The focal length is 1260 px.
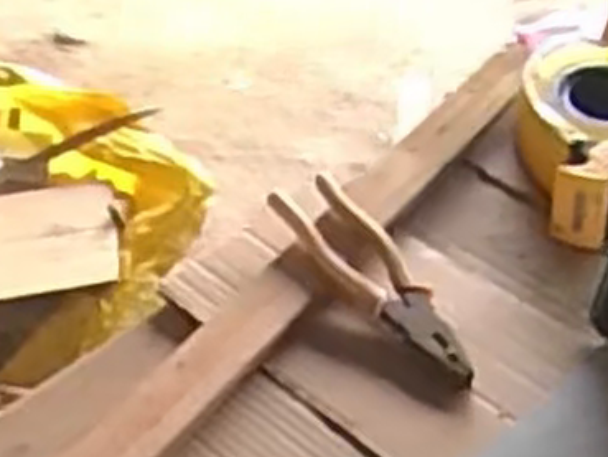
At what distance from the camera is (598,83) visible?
939 mm

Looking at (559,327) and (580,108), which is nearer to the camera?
(559,327)

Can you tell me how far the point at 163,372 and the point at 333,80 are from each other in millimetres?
1619

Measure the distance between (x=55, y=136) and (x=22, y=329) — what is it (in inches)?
9.84

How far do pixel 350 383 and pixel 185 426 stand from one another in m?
0.107

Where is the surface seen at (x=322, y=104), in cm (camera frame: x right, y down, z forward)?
(3.4, -22.6, 232.2)

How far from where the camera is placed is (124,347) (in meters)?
0.822

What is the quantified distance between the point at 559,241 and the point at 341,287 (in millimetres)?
169

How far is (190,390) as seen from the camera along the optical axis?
2.514 feet

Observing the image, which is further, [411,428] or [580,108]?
[580,108]

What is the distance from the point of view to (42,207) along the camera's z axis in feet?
3.266

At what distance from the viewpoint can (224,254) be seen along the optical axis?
0.880 meters

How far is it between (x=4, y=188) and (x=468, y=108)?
0.373m

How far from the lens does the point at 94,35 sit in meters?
2.406

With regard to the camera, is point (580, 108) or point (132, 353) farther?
point (580, 108)

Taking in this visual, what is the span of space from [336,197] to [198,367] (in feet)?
0.550

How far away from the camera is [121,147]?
1.025m

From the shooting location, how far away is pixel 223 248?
2.907ft

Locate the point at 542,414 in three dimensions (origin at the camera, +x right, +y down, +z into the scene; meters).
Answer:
(0.144, 0.112, 0.750)

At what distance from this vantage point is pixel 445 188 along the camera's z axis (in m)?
0.929

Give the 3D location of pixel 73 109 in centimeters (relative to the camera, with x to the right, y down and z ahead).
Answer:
(-19.4, -10.0, 107.7)
